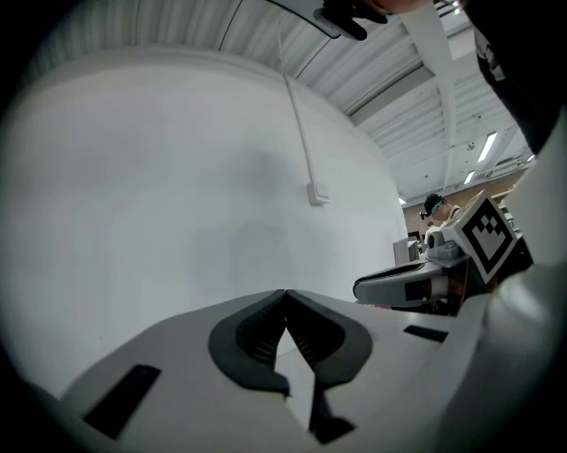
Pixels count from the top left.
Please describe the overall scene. A wide-angle view shows dark gripper fingers above a pale surface, facing a large plain white wall with a cable running down to a small white box. On the right are a device with a black-and-white square marker and, farther back, a person wearing dark headgear. A corrugated ceiling and bright lights are visible overhead.
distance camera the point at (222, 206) roughly 350mm
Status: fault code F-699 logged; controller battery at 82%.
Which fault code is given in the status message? The fault code given is F-699.
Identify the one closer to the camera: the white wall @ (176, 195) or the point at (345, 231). the white wall @ (176, 195)
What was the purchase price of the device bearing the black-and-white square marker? The purchase price of that device cannot be determined from the photo.
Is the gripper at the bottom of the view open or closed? Slightly open
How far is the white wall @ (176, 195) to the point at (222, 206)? roughly 128mm
